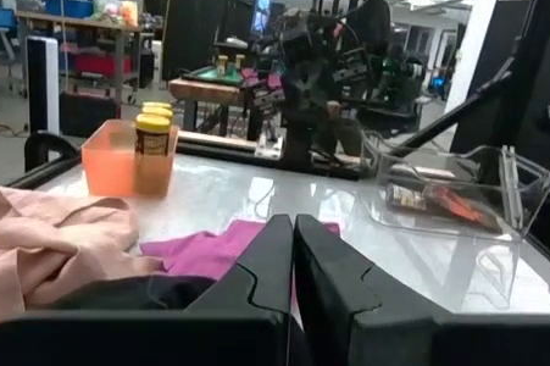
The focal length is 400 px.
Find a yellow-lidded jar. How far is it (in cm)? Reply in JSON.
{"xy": [154, 126], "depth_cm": 54.8}
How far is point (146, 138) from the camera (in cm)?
54.9
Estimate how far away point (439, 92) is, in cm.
430.6
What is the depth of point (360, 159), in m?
0.764
